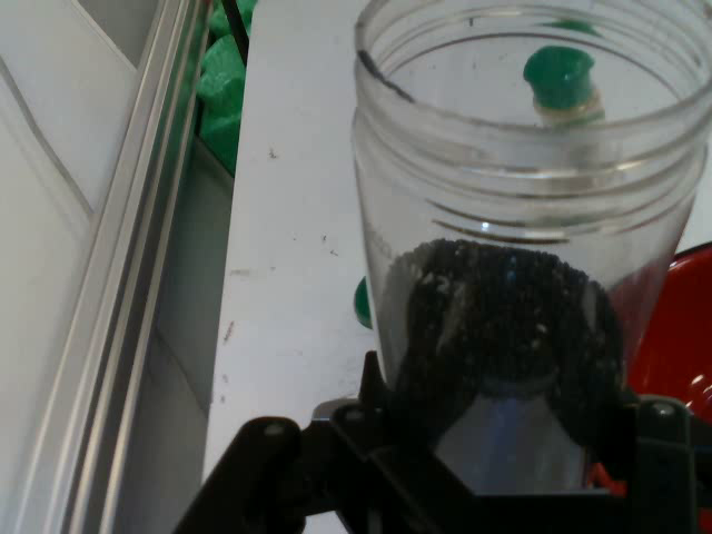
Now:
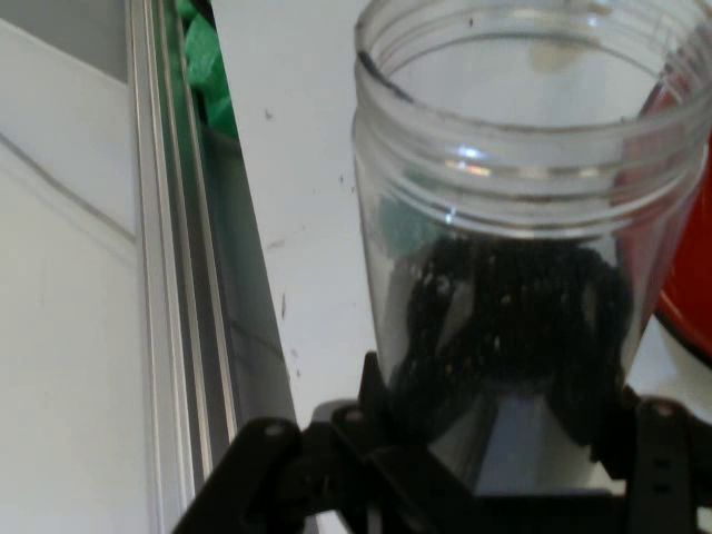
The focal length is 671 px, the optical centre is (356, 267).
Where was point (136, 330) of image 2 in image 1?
[60, 301]
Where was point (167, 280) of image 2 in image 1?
[112, 265]
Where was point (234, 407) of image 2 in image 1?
[131, 410]
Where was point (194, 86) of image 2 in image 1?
[200, 95]
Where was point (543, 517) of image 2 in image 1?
on the gripper
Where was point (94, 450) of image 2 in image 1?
out of view
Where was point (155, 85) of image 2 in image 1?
[165, 80]
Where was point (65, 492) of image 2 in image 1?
out of view
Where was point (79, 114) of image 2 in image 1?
[83, 77]
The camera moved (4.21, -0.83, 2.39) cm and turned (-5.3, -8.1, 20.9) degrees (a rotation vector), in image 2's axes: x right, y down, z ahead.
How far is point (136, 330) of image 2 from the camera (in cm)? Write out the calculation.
Match in image 1: (60, 301)
Lens distortion: small
Without the rotation = (60, 301) rotated by (5.3, 8.1, -20.9) degrees = (186, 321)
Disparity in x = 186 − 136 = 50 px
Pixels from centre = 186 − 356 = -170 px
Depth = (focal length × move right − pixels from centre × move ahead) ÷ disparity = (671 × 4.21 − (-170) × 2.39) ÷ 50 = (2824.91 − (-406.3)) ÷ 50 = 3231.21 ÷ 50 = 64.6 cm
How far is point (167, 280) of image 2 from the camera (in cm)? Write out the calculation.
Match in image 1: (112, 265)
Lens distortion: small
Without the rotation = (112, 265) rotated by (5.3, 8.1, -20.9) degrees = (217, 272)
Disparity in x = 217 − 167 = 50 px
Pixels from centre = 217 − 356 = -139 px
Depth = (focal length × move right − pixels from centre × move ahead) ÷ disparity = (671 × 4.21 − (-139) × 2.39) ÷ 50 = (2824.91 − (-332.21)) ÷ 50 = 3157.12 ÷ 50 = 63.1 cm
